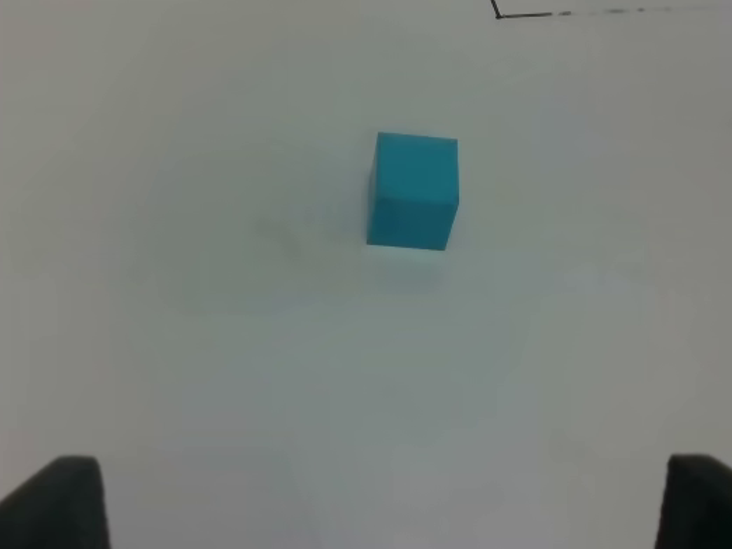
Depth to the spot at pixel (x=724, y=357), please. Report lengths in centimetres. Leave out the unit.
Answer:
40.4
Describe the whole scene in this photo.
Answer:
A single teal-blue cube sits on a plain, pale surface, above the middle of the view. Dark gripper fingertips show at the two bottom corners, and part of a thin black line is visible at the top right.
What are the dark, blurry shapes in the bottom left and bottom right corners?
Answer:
They are the fingertips of the gripper.
What's the depth to the blue cube at (x=414, y=189) in centimetres? Leave out the unit.
Answer:
39.5
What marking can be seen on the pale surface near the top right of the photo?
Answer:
There is a thin black line with a corner, partly broken into dashes.
Depth of the spot at pixel (x=60, y=304) from the viewer in centimetres? Leave out the unit.
Answer:
39.6
